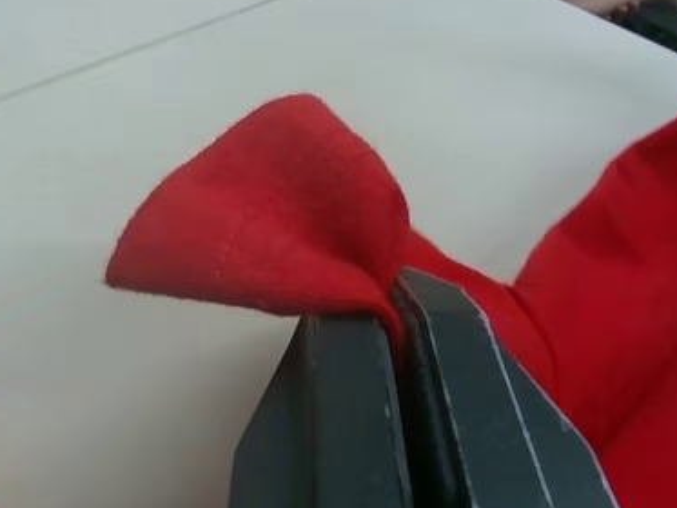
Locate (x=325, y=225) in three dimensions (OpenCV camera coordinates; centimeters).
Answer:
(-0.2, -0.3, 8.4)

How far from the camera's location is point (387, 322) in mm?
74

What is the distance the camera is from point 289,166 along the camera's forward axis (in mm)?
87

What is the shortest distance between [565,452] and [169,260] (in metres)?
0.045

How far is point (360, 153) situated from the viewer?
0.089 metres

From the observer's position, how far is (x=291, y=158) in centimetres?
8.8

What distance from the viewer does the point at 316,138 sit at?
89mm

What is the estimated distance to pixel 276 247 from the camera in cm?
7.9

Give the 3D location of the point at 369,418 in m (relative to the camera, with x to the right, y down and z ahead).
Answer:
(0.003, 0.014, 0.063)

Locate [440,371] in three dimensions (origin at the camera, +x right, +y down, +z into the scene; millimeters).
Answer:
(9, 11, 67)

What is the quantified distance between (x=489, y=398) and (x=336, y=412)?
0.014 meters

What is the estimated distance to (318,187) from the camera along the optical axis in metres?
0.086

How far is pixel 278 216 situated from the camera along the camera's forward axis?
8.3cm

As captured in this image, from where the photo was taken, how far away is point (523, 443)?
0.207 ft
